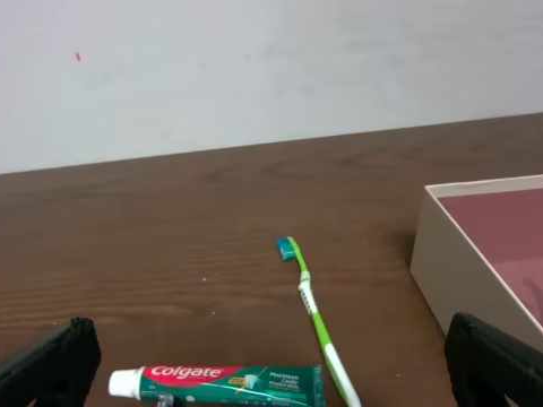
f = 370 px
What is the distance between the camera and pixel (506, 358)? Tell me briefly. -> The depth of pixel (506, 358) is 73 mm.
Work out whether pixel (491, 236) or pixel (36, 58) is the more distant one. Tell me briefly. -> Ranking pixel (491, 236) and pixel (36, 58) by depth, the farther comes out as pixel (36, 58).
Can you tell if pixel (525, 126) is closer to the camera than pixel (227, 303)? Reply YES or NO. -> NO
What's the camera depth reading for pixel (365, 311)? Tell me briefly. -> The depth of pixel (365, 311) is 312 mm.
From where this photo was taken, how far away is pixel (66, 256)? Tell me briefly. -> Pixel (66, 256) is at a depth of 404 mm.
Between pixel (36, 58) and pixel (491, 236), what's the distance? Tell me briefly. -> The distance from pixel (36, 58) to pixel (491, 236) is 617 mm.
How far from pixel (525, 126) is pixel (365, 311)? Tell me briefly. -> The actual distance between pixel (365, 311) and pixel (525, 126) is close to 504 mm.
